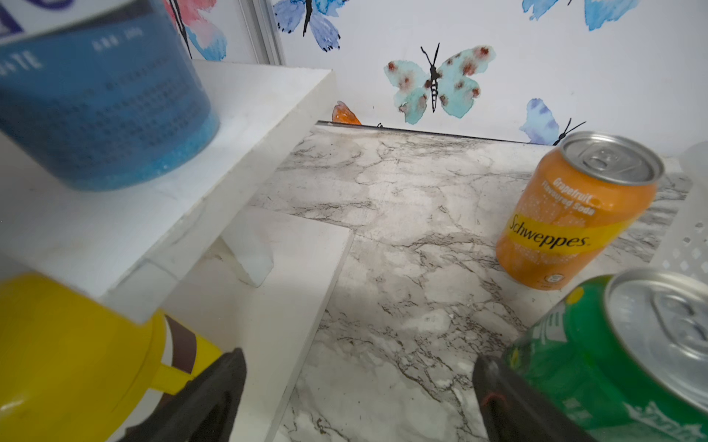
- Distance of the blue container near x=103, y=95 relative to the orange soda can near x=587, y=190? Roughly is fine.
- 23 cm
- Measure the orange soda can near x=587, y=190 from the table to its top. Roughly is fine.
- 11 cm
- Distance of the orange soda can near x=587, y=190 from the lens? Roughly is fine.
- 15 cm
